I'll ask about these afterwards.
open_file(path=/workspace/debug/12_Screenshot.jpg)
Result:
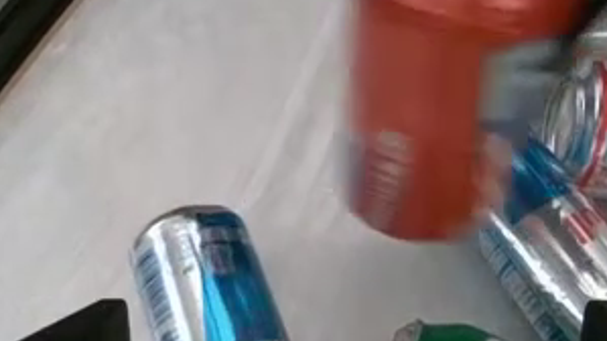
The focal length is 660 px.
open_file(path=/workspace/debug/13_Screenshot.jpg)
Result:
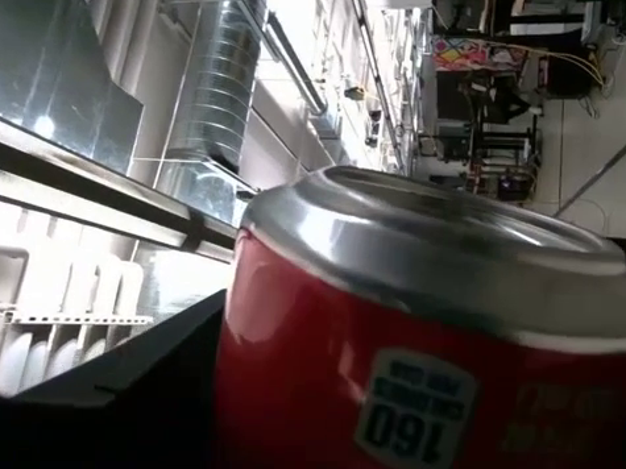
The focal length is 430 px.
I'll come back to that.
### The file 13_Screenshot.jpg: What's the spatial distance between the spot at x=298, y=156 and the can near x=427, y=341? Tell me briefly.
I'd say 436.4 centimeters.

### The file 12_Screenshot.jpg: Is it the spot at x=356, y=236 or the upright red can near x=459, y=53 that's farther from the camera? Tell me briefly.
Probably the spot at x=356, y=236.

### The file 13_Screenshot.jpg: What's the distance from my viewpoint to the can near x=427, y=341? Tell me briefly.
It's roughly 5.7 centimeters from the lens.

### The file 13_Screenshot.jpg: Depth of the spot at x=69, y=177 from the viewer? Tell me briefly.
Somewhere near 125.0 centimeters.

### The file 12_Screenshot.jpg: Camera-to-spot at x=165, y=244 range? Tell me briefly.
Its depth is about 26.3 centimeters.

